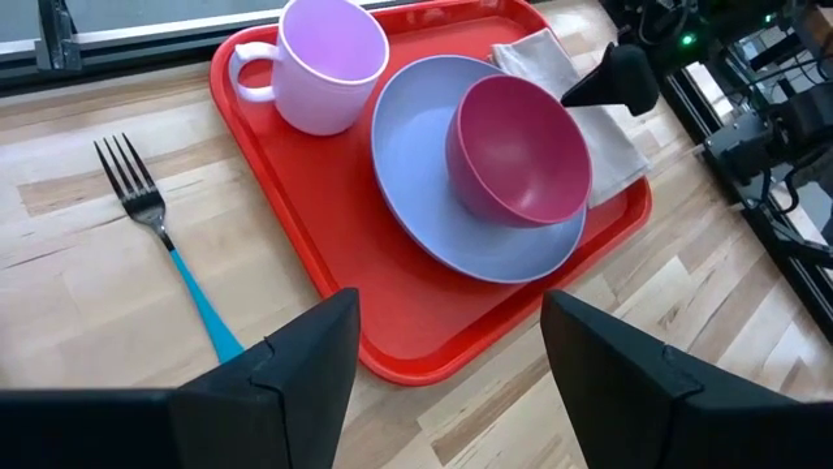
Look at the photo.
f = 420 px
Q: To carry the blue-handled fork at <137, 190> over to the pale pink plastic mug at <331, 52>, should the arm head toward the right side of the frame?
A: yes
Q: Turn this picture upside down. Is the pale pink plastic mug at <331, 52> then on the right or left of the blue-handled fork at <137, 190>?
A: left
